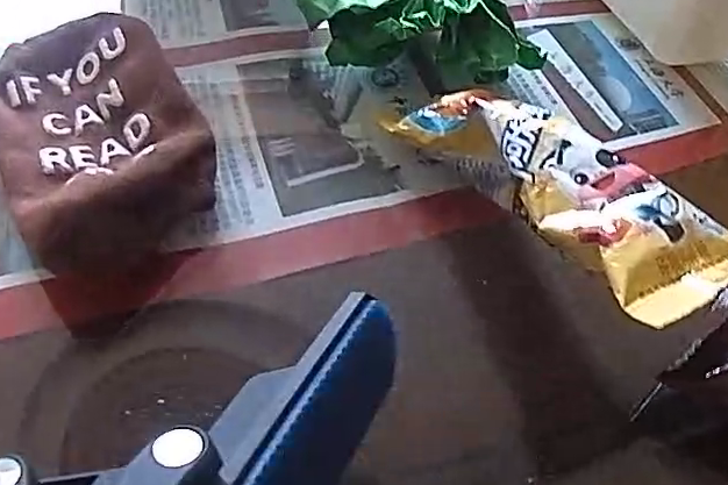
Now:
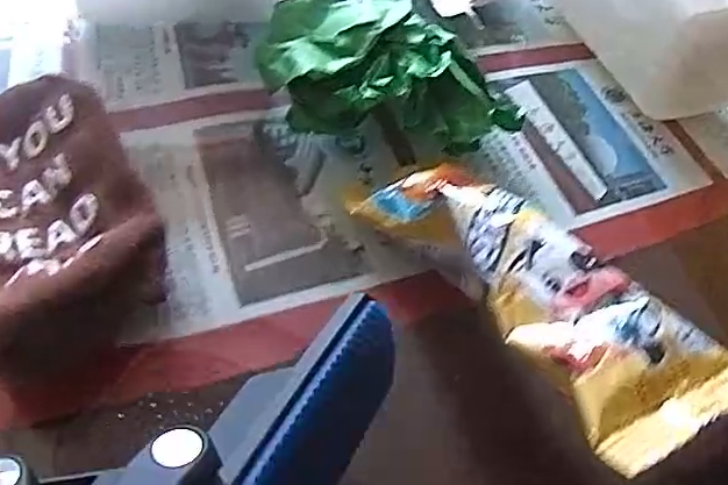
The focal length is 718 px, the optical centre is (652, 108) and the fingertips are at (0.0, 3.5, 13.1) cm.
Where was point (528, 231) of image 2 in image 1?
[557, 134]
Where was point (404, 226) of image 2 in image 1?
[440, 139]
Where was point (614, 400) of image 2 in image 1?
[638, 271]
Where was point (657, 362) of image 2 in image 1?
[676, 240]
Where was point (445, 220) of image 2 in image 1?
[481, 129]
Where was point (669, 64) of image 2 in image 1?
[679, 11]
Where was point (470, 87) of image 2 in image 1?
[499, 23]
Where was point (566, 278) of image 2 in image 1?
[593, 172]
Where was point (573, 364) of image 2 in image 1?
[601, 239]
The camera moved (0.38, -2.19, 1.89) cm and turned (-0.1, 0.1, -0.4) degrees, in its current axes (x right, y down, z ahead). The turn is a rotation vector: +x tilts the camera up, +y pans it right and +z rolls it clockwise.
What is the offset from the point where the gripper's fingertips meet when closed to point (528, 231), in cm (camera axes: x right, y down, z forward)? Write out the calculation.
Same point in image 1: (557, 134)
Lens distortion: small
Without the rotation = (557, 134) rotated by (0.1, -0.1, 0.4) degrees = (556, 132)
Parallax in y = 132 − 231 = -99 px
Pixels from centre = 132 − 108 = 24 px
Depth = (focal length × move down − pixels from centre × move ahead) ÷ parallax = (718 × (-2.19) − 24 × 1.89) ÷ (-99) = (-1572.42 − 45.36) ÷ (-99) = -1617.78 ÷ (-99) = 16.3 cm
Right of the camera = (x − centre x) × depth ÷ focal length = (528 − 652) × 16.3 ÷ 718 = -2.8 cm
Down from the camera = (y − centre y) × depth ÷ focal length = (231 − 108) × 16.3 ÷ 718 = 2.8 cm
Offset = (right, down, depth) − fingertips = (-2.8, 2.8, 16.3) − (0.0, 3.5, 13.1) = (-2.8, -0.7, 3.2) cm
Between the fingers? no
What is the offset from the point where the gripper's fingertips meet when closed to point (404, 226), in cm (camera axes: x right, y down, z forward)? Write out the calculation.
Same point in image 1: (440, 139)
Lens distortion: small
Without the rotation = (440, 139) rotated by (0.1, -0.1, 0.4) degrees = (438, 136)
Parallax in y = 136 − 226 = -90 px
Pixels from centre = 136 − 108 = 28 px
Depth = (focal length × move down − pixels from centre × move ahead) ÷ parallax = (718 × (-2.19) − 28 × 1.89) ÷ (-90) = (-1572.42 − 52.92) ÷ (-90) = -1625.34 ÷ (-90) = 18.1 cm
Right of the camera ≈ -6.6 cm
Down from the camera ≈ 3.1 cm
Offset = (right, down, depth) − fingertips = (-6.6, 3.1, 18.1) − (0.0, 3.5, 13.1) = (-6.6, -0.4, 5.0) cm
Between the fingers? no
